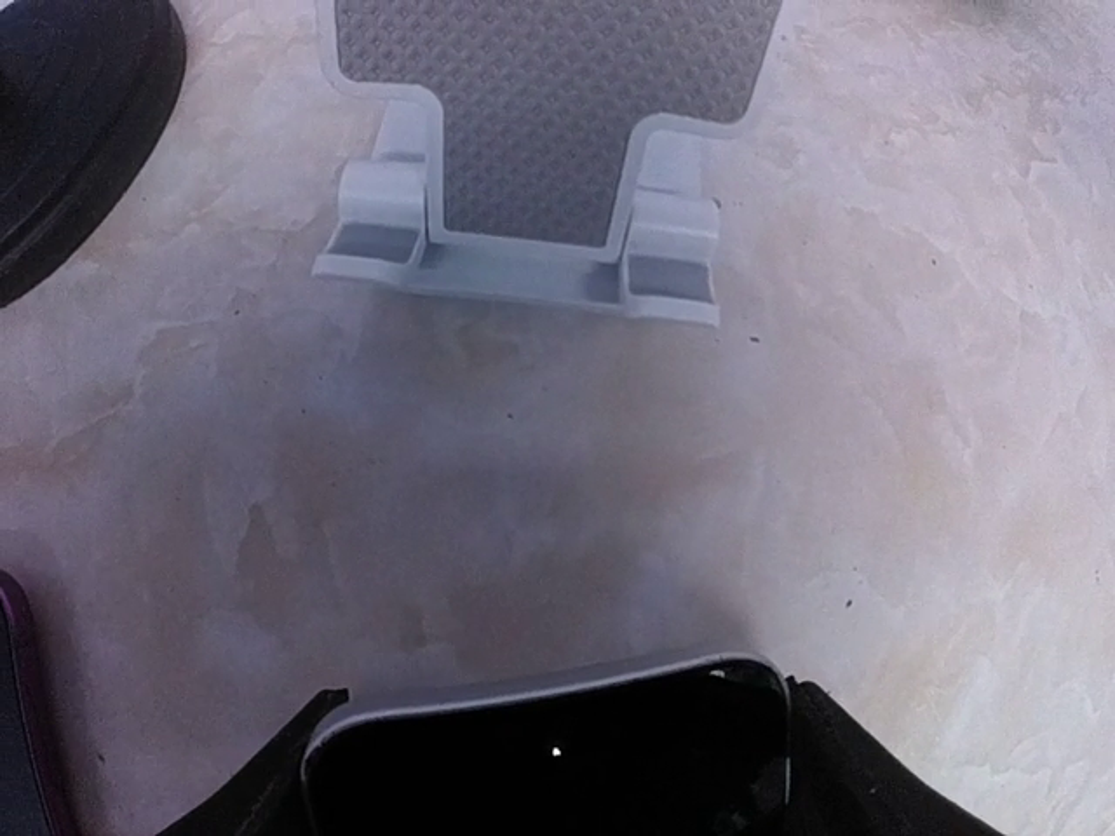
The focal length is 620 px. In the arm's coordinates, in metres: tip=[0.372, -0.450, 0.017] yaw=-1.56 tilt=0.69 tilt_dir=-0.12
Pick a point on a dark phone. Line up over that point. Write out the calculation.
Dark phone: pixel (671, 753)
Going straight down, the gripper lands at: (566, 723)
Gap right in the image ~ 0.012 m
Gap up in the image ~ -0.001 m
Image right, in the arm's axes = (cos(yaw), sin(yaw)) = (cos(-1.56), sin(-1.56)) = (0.011, -1.000)
Image up, in the arm's axes = (-sin(yaw), cos(yaw)) = (1.000, 0.011)
Move = gap right * image right + gap up * image up = 0.012 * (0.011, -1.000) + (-0.001) * (1.000, 0.011) = (-0.001, -0.012) m
Goal = tip + move = (0.372, -0.450) + (-0.001, -0.012) = (0.371, -0.462) m
Length of the move = sqrt((-0.001)**2 + (-0.012)**2) = 0.012 m
Lined up to begin with (within 0.02 m)? 0.012 < 0.02, so yes
